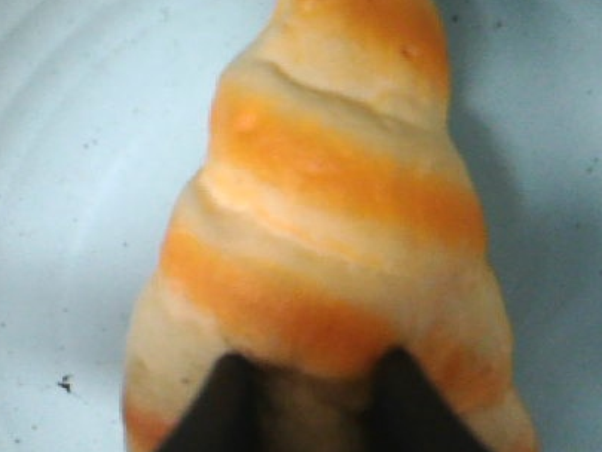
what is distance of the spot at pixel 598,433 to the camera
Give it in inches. 6.2
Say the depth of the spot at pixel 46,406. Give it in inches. 6.2
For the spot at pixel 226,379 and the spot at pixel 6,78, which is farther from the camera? spot at pixel 6,78
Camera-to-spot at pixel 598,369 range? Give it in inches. 6.1
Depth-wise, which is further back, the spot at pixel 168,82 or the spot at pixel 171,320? spot at pixel 168,82
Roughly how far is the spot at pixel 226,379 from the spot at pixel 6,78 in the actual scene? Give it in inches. 3.1
